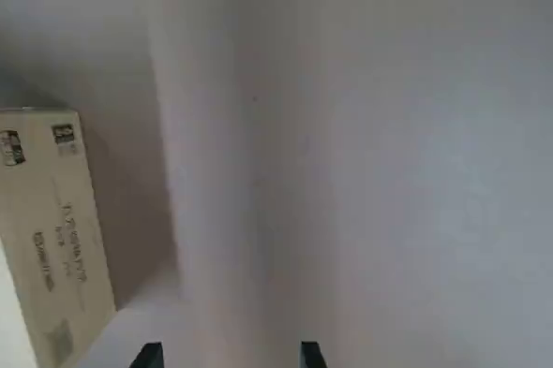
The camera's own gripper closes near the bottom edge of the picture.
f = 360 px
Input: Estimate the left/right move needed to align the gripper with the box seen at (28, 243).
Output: left 25.6 cm
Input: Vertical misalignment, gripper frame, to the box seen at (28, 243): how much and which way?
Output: up 0.3 cm
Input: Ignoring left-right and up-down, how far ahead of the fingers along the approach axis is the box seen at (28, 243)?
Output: 26.5 cm
